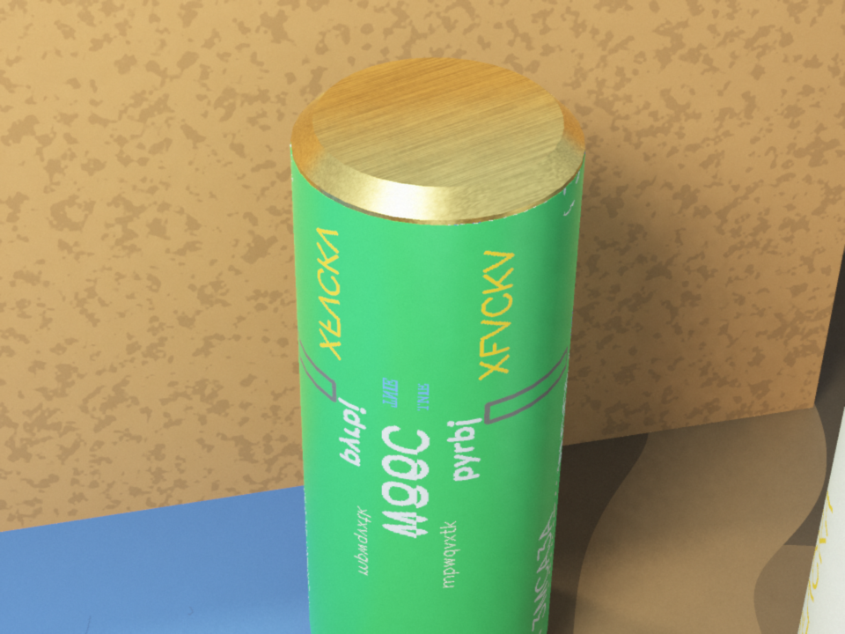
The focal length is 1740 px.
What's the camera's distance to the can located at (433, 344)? 0.308m
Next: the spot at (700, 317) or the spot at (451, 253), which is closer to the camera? The spot at (451, 253)
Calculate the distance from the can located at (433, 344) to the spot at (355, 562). 0.061m
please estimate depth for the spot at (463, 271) 0.298m
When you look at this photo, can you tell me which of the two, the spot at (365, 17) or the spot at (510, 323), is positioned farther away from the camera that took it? The spot at (365, 17)
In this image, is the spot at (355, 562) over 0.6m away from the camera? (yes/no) No
